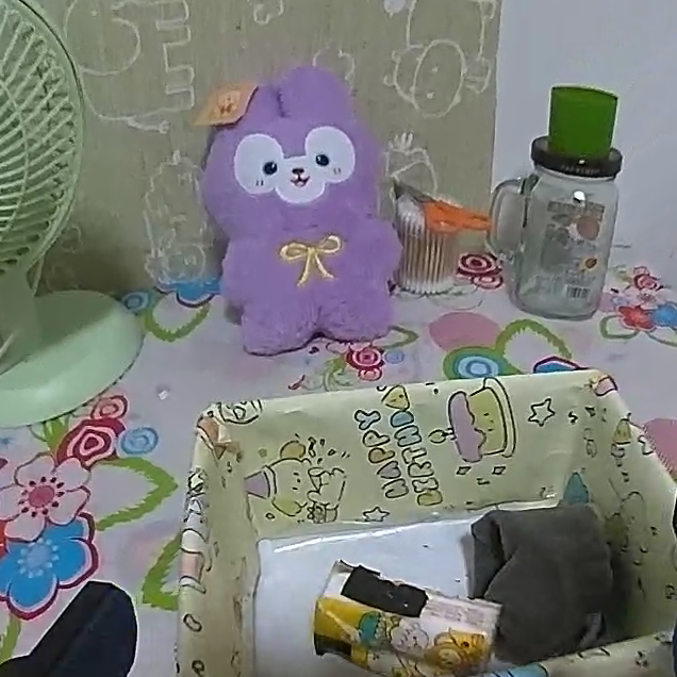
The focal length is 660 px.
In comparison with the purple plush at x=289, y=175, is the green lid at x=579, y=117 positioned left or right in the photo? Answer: right
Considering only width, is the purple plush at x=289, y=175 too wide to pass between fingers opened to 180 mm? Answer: No
